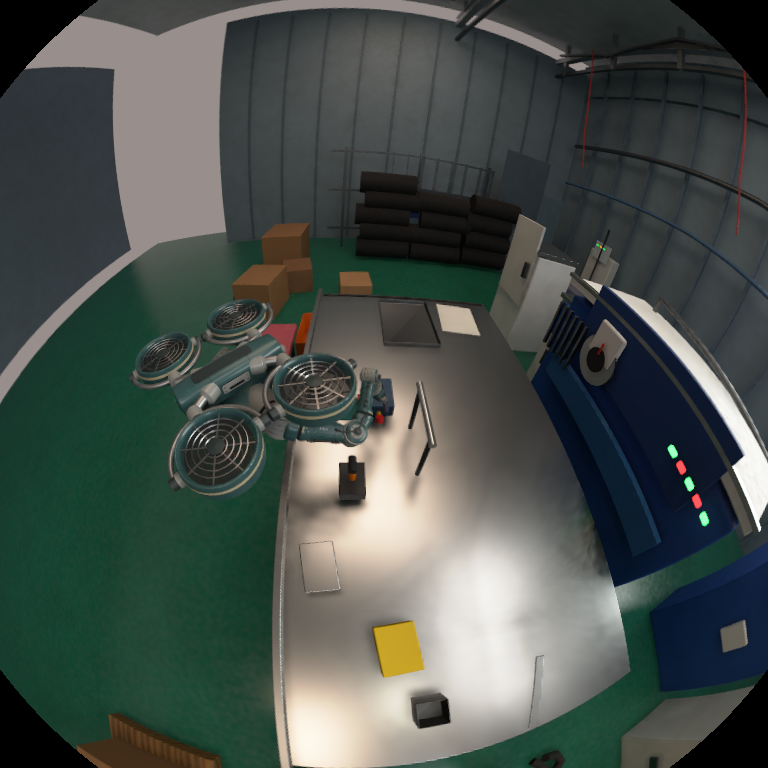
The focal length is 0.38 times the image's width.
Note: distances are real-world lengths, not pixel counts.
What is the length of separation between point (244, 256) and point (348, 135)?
326.4 cm

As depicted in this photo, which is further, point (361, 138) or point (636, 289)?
point (361, 138)

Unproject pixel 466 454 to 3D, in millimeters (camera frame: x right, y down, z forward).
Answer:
(372, 318, 1240)

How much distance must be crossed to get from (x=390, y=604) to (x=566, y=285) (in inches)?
132.62

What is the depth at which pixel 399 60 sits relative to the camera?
118.56 inches

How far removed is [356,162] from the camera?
469.0 cm

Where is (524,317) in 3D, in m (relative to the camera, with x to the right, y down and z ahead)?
(1.621, -0.767, 2.998)

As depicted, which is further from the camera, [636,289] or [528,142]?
[528,142]

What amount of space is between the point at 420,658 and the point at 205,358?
3.177 meters

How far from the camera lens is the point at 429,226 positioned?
456.1 cm

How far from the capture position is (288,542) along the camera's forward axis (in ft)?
2.917

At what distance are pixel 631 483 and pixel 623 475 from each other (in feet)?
0.234

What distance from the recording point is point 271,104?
3487mm

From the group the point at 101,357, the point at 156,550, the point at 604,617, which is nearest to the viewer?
the point at 604,617

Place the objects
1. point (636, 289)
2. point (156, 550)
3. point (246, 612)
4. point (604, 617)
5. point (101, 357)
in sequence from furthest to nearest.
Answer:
1. point (636, 289)
2. point (101, 357)
3. point (156, 550)
4. point (246, 612)
5. point (604, 617)

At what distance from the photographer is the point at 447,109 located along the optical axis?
12.655 ft

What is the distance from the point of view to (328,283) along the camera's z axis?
4137mm

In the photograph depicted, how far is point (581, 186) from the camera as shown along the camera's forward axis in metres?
4.112

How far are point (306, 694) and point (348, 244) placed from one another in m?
6.447

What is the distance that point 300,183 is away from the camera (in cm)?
488.8

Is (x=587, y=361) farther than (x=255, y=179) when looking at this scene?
No

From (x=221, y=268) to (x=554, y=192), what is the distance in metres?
7.613

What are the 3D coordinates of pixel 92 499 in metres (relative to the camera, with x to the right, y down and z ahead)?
(-2.470, 0.979, 1.396)
